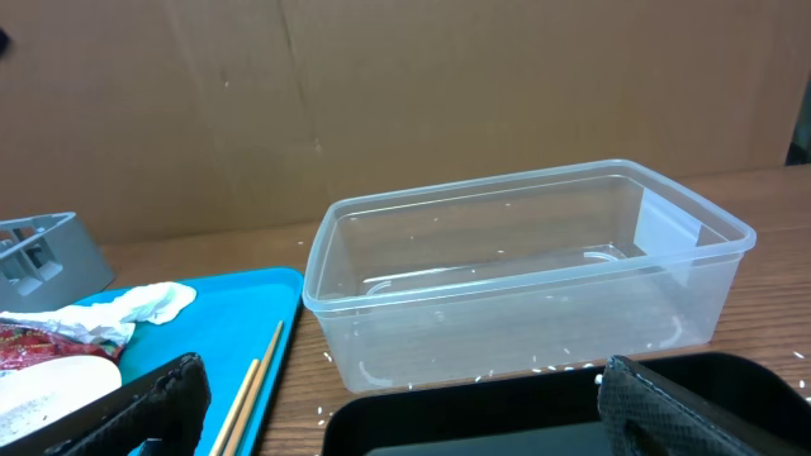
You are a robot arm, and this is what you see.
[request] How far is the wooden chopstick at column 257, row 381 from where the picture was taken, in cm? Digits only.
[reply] 34.4
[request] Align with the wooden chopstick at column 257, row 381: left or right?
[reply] left
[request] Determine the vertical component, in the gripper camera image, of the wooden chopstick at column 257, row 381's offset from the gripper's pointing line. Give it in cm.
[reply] down: 19.1
